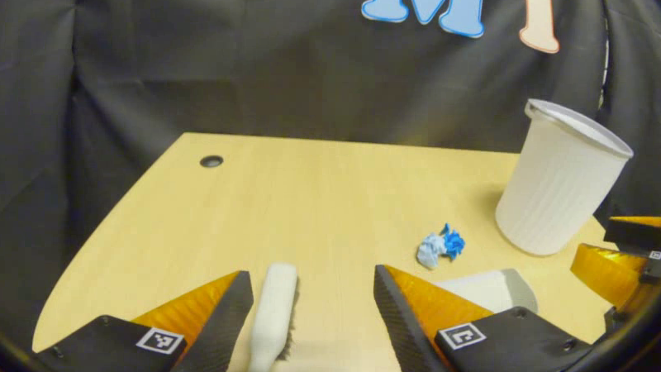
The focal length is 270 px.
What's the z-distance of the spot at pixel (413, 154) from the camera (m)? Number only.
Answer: 0.721
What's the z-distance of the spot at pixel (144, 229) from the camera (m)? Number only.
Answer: 0.353
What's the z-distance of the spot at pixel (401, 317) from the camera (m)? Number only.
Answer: 0.097
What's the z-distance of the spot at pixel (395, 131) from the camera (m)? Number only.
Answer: 0.698
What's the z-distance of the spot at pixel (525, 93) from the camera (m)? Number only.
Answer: 0.647
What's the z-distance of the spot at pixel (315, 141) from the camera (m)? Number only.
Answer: 0.708
